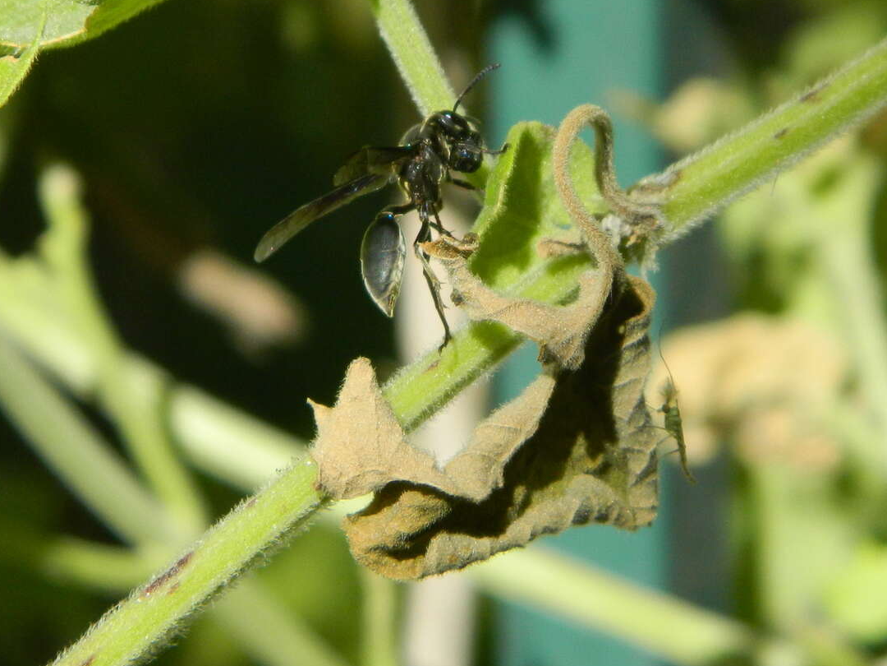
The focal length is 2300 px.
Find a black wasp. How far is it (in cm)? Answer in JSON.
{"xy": [420, 192], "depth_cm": 11.7}
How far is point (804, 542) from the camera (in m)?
0.17
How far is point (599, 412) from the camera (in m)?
0.09
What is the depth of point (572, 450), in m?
0.09
